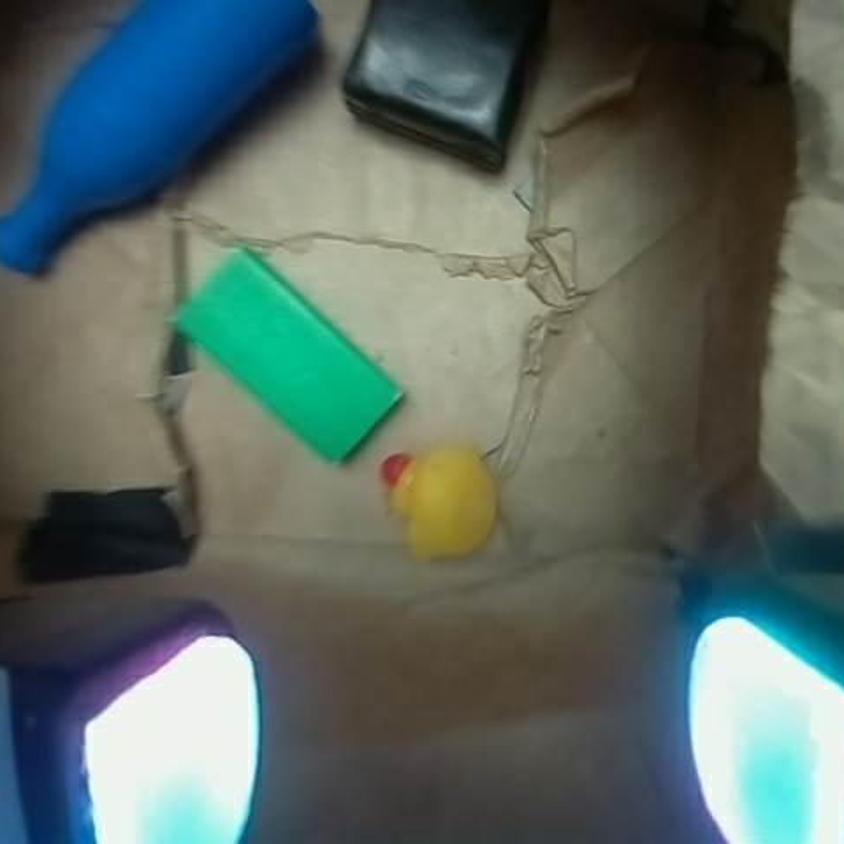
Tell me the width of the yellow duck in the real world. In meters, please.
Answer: 0.028
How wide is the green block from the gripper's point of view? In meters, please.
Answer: 0.031
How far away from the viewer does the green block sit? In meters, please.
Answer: 0.162
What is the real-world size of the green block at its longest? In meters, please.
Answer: 0.062
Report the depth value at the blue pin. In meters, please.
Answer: 0.139
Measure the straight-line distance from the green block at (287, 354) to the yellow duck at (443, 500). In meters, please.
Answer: 0.059
